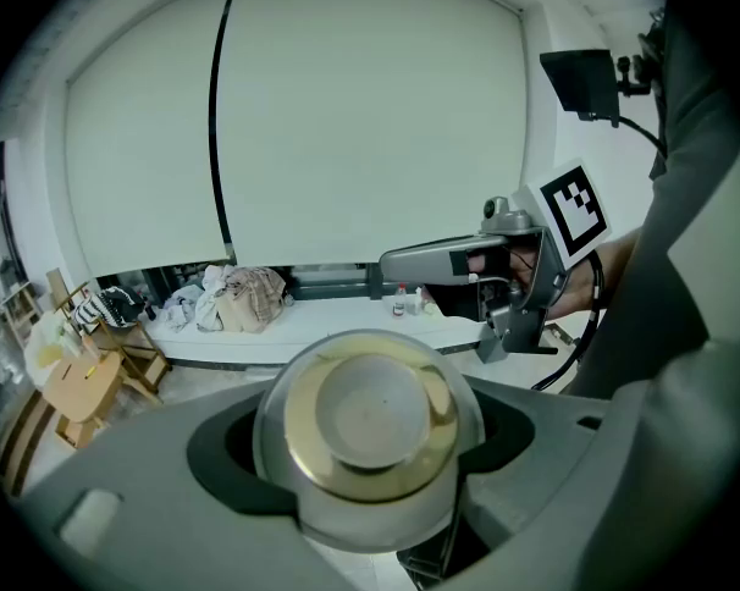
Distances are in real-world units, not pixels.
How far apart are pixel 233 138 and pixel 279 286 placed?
80.7 centimetres

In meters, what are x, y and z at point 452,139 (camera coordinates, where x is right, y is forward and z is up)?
(0.425, 0.721, 0.798)

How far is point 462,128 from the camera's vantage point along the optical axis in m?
0.689

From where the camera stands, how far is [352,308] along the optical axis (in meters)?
1.157

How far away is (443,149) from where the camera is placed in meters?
0.746

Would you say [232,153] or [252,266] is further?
[252,266]

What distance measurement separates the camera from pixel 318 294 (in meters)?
1.204

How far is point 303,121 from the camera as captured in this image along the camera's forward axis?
60.6 cm

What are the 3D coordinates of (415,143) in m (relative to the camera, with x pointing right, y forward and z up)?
(0.223, 0.722, 0.738)

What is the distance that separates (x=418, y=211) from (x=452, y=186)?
24.4 cm

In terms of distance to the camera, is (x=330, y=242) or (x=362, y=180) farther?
(x=330, y=242)

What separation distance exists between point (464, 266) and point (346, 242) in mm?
878

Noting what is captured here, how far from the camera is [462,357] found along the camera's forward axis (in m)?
1.270

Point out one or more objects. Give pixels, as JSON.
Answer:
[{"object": "small container", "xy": [369, 408]}]

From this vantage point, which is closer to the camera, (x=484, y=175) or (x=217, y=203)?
(x=217, y=203)

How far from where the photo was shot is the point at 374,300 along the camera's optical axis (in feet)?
4.031

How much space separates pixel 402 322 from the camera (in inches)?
42.26

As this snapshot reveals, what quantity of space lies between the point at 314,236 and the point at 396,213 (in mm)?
444
